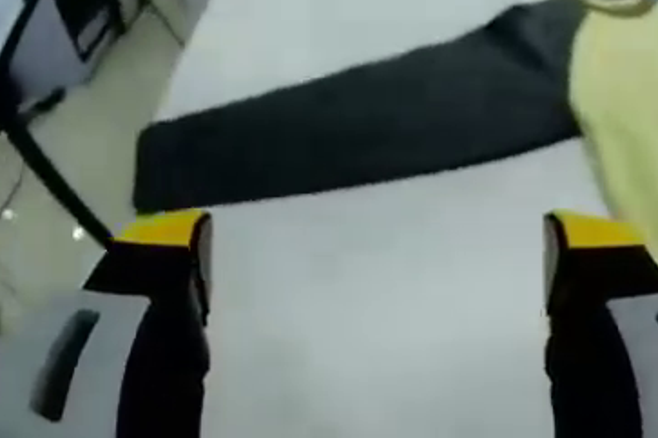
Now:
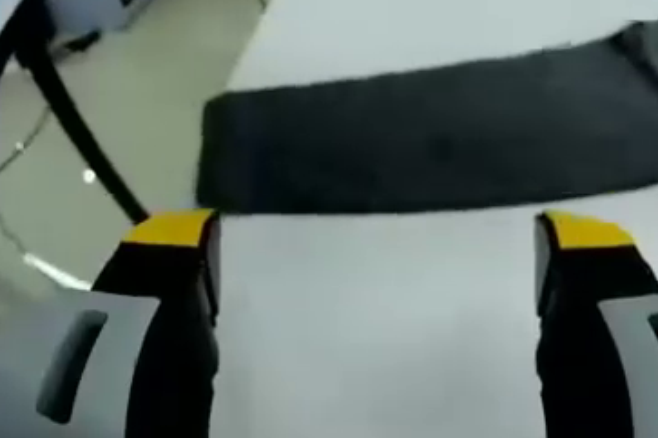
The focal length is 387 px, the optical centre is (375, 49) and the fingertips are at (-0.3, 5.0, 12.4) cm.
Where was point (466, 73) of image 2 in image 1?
[348, 78]
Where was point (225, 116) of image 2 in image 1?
[155, 140]
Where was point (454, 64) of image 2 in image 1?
[337, 72]
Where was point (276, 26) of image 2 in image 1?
[195, 60]
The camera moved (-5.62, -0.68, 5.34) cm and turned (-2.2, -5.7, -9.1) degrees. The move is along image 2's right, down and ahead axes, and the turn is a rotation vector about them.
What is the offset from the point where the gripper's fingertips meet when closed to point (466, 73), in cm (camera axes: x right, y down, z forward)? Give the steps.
Match in image 1: (348, 78)
Lens distortion: small
Without the rotation = (348, 78) rotated by (2.2, 5.7, 9.1) degrees = (383, 62)
Shift in x = 383 - 466 = -83 px
Pixels from centre = 383 - 375 = 8 px
Depth = (focal length · move right - pixels from centre · move ahead) / shift = (387 · (-5.62) - 8 · 5.34) / (-83) = (-2174.94 - 42.72) / (-83) = -2217.66 / (-83) = 26.7 cm
Right of the camera ≈ 6.4 cm
Down from the camera ≈ 1.7 cm
From the fingertips = (right, down, depth) - fingertips = (6.4, 1.7, 26.7) - (-0.3, 5.0, 12.4) = (6.7, -3.3, 14.3) cm
If I closed now, would that point be between the fingertips? no
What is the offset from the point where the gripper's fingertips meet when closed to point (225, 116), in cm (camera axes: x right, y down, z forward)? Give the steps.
Match in image 1: (155, 140)
Lens distortion: too large to triangulate
Depth ≈ 22.0 cm
Right of the camera ≈ -9.1 cm
Down from the camera ≈ 4.1 cm
From the fingertips = (right, down, depth) - fingertips = (-9.1, 4.1, 22.0) - (-0.3, 5.0, 12.4) = (-8.8, -0.9, 9.6) cm
If I closed now, would that point be between the fingertips? no
